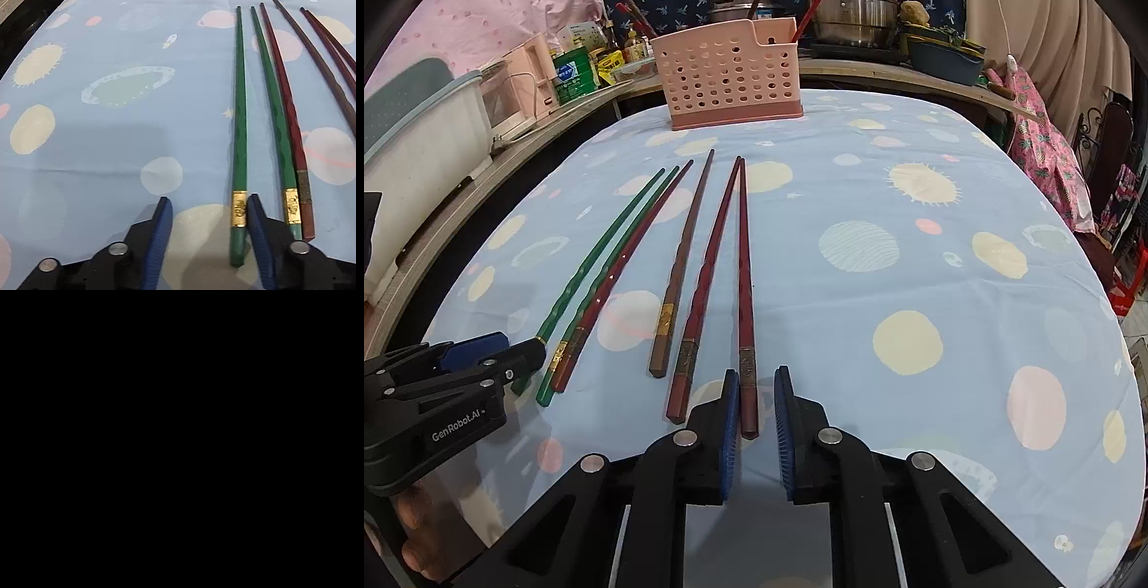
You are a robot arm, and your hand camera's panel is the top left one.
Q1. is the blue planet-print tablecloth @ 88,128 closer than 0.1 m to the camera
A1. Nope

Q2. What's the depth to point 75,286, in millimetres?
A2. 67 mm

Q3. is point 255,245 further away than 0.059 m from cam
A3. Yep

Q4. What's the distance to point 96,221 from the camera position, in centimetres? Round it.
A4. 13 cm

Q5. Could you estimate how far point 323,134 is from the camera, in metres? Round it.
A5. 0.14 m

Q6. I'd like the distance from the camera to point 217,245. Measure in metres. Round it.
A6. 0.12 m

